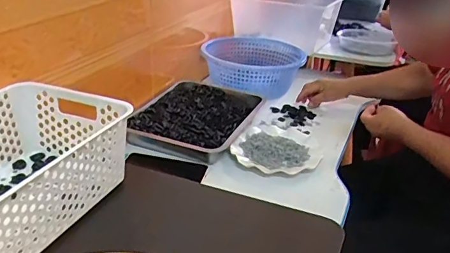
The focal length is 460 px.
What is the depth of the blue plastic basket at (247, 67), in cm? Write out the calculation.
Edge pixels: (200, 48), (296, 74)
Actual size ≈ 26.7 cm
Apparent size = √((296 − 200)² + (74 − 48)²) = 99 px
Depth = focal length × actual size / apparent size = 460 × 26.7 / 99 = 124.1 cm
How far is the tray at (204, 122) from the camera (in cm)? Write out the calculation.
Edge pixels: (127, 142), (264, 99)
Actual size ≈ 32.1 cm
Apparent size = √((264 − 127)² + (142 − 99)²) = 144 px
Depth = focal length × actual size / apparent size = 460 × 32.1 / 144 = 102.5 cm
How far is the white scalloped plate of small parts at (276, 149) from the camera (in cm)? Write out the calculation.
Edge pixels: (229, 147), (322, 155)
Actual size ≈ 18.8 cm
Apparent size = √((322 − 229)² + (155 − 147)²) = 93 px
Depth = focal length × actual size / apparent size = 460 × 18.8 / 93 = 93.0 cm
